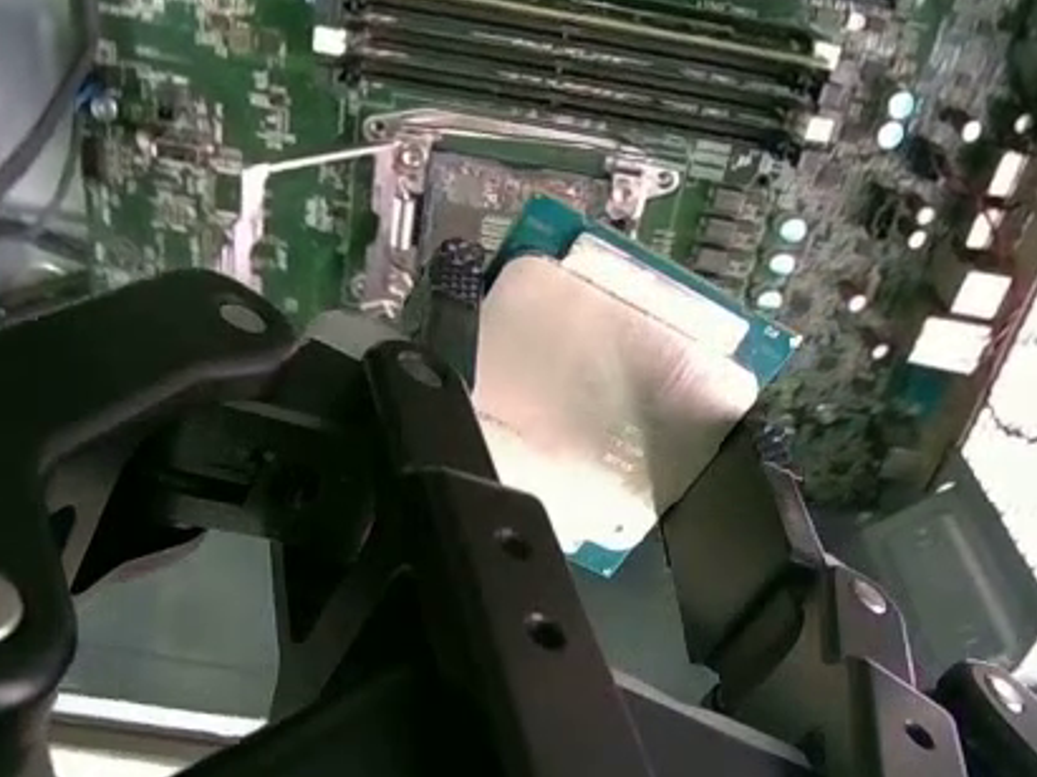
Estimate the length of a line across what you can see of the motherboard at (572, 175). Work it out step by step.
True size ≈ 28.5 cm
Opposite edges: (81, 161), (956, 186)
Size in the image = √((956 - 81)² + (186 - 161)²) = 875 px
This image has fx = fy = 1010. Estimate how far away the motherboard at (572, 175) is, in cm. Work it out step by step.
Depth = focal length · true size / size in the image = 1010 · 28.5 / 875 = 32.9 cm
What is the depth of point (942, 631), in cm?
29.5
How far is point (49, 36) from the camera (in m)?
0.320
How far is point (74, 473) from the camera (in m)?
0.082
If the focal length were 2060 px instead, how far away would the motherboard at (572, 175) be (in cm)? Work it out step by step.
Depth = focal length · true size / size in the image = 2060 · 28.5 / 875 = 67.1 cm
